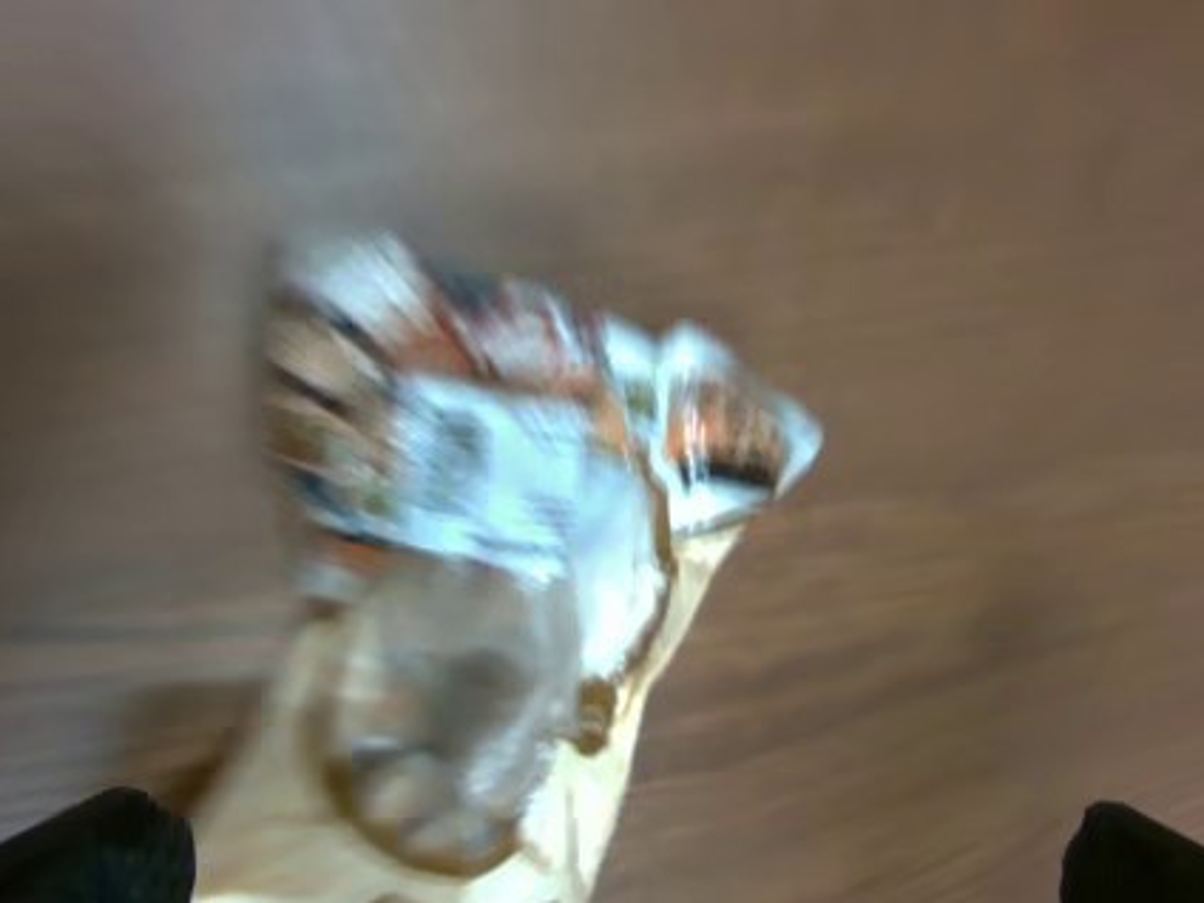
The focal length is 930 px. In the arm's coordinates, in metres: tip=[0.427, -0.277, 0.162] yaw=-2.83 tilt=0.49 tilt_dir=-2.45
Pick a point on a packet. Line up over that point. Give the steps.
Packet: at (532, 455)
Where the gripper would land: (374, 520)
Error right in the image ≈ 0.036 m
Error up in the image ≈ 0.013 m
Image right, in the arm's axes = (cos(yaw), sin(yaw)) = (cos(-2.83), sin(-2.83)) = (-0.952, -0.307)
Image up, in the arm's axes = (-sin(yaw), cos(yaw)) = (0.307, -0.952)
Move = error right * image right + error up * image up = 0.036 * (-0.952, -0.307) + 0.013 * (0.307, -0.952) = (-0.030, -0.023) m
Target = tip + move = (0.427, -0.277) + (-0.030, -0.023) = (0.397, -0.300) m
Distance to move = sqrt((-0.030)^2 + (-0.023)^2) = 0.038 m
Already lined up (within 0.02 m)? 0.038 >= 0.02, so no
